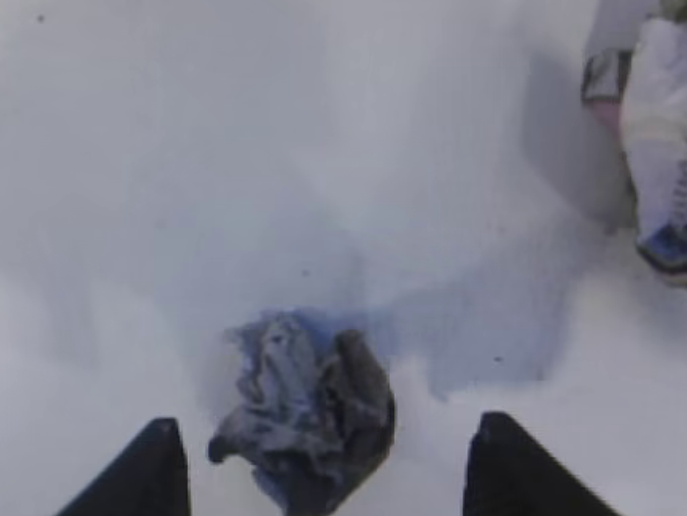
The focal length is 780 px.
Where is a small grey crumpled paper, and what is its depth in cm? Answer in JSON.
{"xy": [304, 411], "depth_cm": 12.0}
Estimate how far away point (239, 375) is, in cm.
14.7
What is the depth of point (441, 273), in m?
0.142
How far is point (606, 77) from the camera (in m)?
0.130
